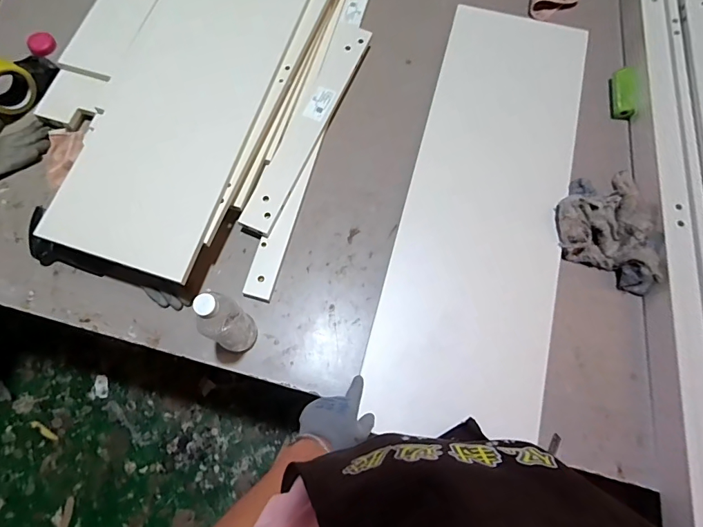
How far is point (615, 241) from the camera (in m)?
0.686
